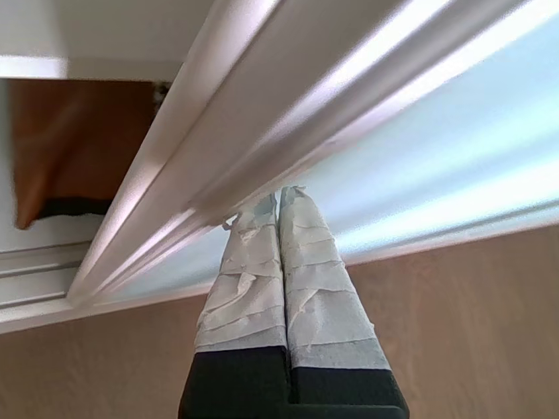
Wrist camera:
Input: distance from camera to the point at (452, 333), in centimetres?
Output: about 102.7 cm
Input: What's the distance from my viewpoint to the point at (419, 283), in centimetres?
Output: about 101.2 cm
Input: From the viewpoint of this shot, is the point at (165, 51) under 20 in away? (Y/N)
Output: Y
